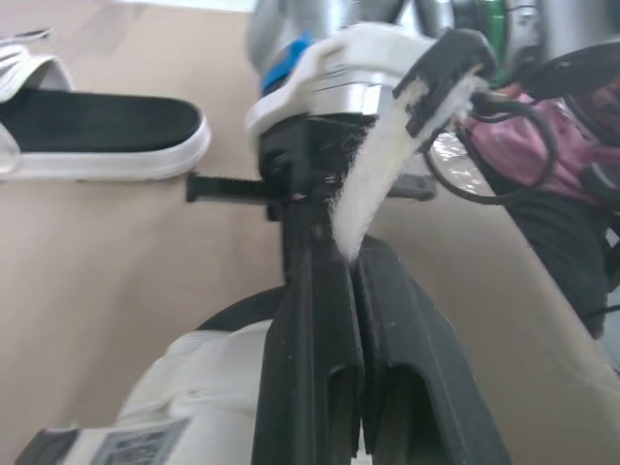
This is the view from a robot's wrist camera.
Say the depth of pixel <432, 217>. -> 28.5cm
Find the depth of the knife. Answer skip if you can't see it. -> skip
I need the depth offset of pixel <484, 28> relative to the fuzzy white strap seen at <392, 145>, please. Answer skip if you can't see it. -> 15.6cm
Report the depth value at pixel <399, 51>. -> 10.9cm
